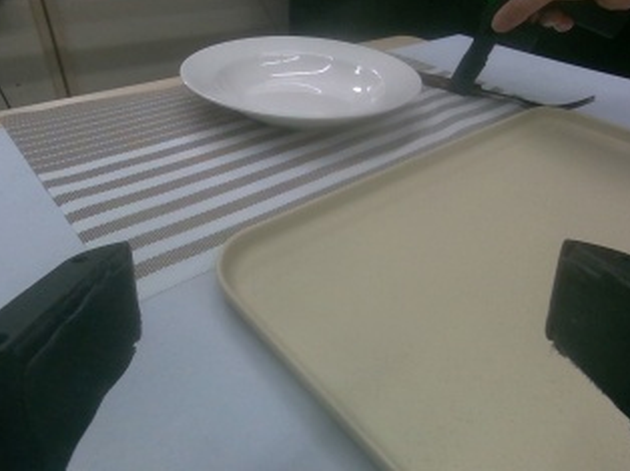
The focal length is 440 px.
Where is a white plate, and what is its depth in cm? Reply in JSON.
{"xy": [303, 83], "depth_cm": 44.1}
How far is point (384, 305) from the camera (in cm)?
21.6
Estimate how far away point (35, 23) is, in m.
1.224
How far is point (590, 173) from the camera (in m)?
0.331
